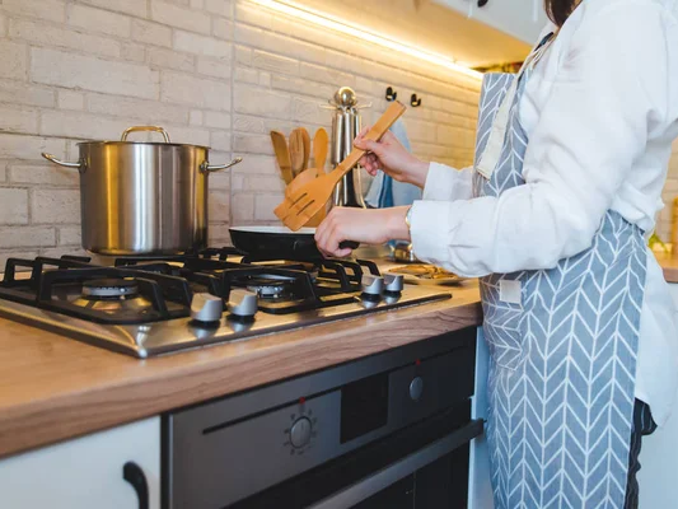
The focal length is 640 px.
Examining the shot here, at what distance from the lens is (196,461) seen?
0.63 meters

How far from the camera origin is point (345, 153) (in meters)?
1.69

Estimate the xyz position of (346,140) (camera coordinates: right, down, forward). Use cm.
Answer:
(2, -30, 168)

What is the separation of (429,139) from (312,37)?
1.94 feet

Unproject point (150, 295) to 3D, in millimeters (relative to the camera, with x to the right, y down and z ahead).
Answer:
(-224, 49, 765)

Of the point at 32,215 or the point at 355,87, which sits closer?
the point at 32,215

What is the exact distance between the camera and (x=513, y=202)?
0.79 m

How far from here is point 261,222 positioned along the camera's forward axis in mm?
1574

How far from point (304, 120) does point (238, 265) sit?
0.72 meters

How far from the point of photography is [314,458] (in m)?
0.76

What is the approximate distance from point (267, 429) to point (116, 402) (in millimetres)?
198

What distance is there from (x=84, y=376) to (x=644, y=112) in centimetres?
67

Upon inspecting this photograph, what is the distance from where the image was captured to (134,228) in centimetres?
112

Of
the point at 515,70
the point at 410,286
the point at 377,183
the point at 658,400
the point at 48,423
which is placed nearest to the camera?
the point at 48,423

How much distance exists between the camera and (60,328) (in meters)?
0.69

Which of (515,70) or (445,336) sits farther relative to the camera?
(515,70)

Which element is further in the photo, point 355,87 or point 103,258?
point 355,87

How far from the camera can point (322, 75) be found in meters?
1.70

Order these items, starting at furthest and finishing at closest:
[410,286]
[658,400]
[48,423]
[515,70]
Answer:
[515,70] → [410,286] → [658,400] → [48,423]

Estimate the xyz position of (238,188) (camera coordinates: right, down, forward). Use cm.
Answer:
(-24, -15, 152)

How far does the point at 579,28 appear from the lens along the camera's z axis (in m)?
0.80

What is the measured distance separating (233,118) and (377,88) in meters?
0.55

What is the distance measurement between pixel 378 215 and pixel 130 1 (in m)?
0.75
